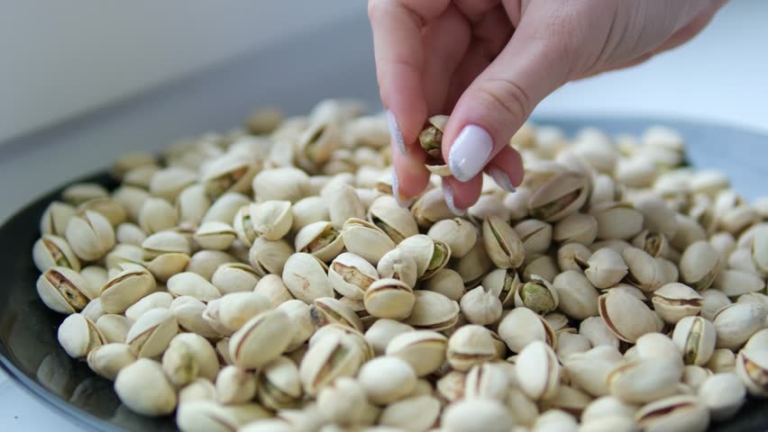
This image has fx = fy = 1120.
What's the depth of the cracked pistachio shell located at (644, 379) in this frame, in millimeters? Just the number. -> 286
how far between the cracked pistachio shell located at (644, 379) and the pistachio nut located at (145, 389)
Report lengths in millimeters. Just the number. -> 128
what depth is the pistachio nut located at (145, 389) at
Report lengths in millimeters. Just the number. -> 292
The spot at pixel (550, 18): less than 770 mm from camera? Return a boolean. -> True
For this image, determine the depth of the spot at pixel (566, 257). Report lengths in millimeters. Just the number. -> 343
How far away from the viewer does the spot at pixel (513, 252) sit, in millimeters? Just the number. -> 333
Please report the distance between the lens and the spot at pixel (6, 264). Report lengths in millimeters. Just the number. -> 360
